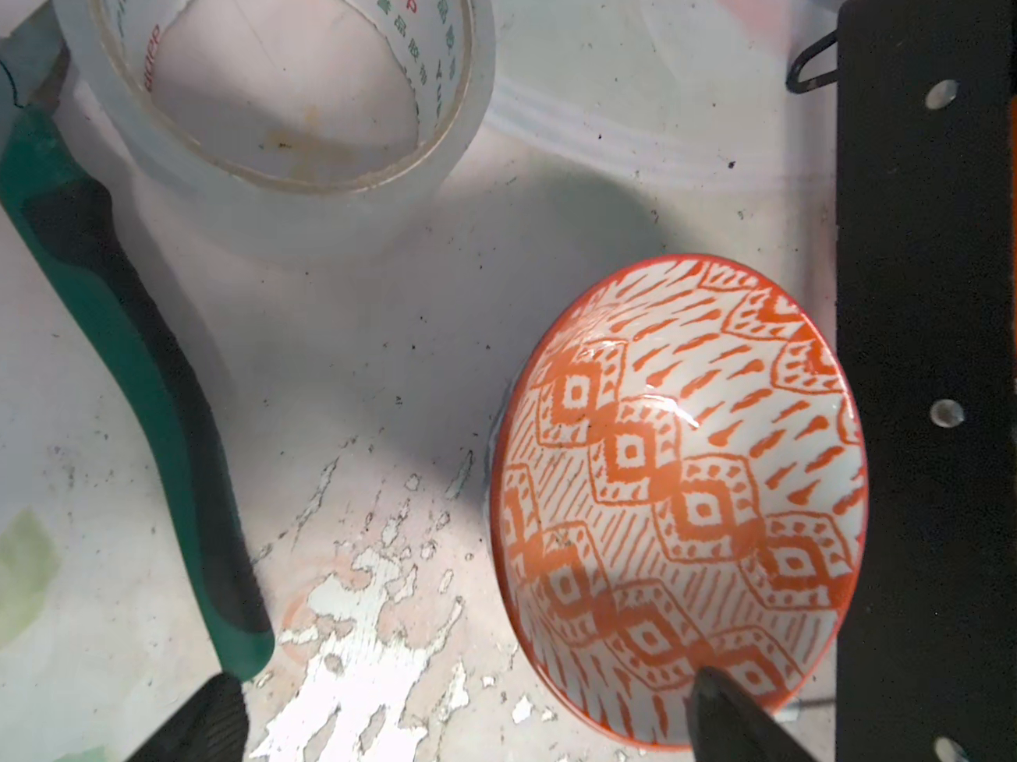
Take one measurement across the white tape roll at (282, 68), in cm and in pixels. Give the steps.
Real size ≈ 8.8 cm
Edges: (79, 68), (494, 68)
Size in the image = 494 − 79 = 415 px
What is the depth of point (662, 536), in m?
0.180
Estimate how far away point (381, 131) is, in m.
0.167
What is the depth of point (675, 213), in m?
0.204
